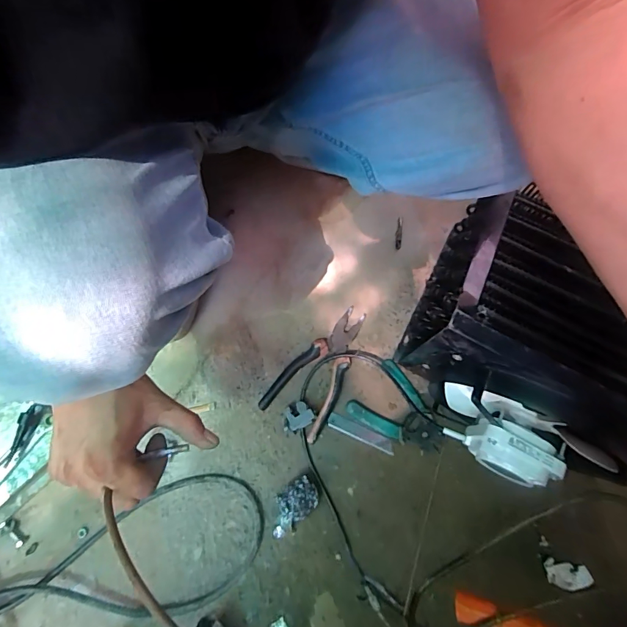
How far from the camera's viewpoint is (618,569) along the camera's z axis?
21.04 inches

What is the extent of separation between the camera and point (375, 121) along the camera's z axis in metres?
0.35

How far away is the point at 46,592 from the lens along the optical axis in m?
0.52

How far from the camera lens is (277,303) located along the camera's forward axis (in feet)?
2.04

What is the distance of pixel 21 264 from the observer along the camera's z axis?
17.3 centimetres

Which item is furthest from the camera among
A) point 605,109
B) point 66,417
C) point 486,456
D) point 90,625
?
point 90,625

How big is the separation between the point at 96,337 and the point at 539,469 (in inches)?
17.02

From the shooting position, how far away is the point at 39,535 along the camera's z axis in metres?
0.53

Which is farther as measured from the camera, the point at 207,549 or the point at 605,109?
the point at 207,549

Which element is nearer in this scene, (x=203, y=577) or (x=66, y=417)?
(x=66, y=417)

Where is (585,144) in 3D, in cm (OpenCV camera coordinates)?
(15.6, -9.7, 23.1)

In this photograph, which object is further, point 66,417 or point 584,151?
point 66,417

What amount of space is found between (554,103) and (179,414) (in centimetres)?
35.4

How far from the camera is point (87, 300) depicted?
7.27 inches

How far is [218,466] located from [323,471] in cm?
13.9

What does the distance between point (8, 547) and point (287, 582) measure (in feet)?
1.13

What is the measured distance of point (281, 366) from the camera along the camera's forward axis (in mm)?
607

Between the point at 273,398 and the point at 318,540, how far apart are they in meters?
0.18

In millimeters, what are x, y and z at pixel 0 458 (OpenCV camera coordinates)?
(-392, 180, 533)

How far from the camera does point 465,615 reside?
418 mm

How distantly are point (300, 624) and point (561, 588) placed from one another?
0.32 meters

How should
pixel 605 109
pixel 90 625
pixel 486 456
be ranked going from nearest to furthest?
pixel 605 109
pixel 486 456
pixel 90 625

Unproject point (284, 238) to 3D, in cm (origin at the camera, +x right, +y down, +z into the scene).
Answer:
(-4.6, -12.1, 65.1)
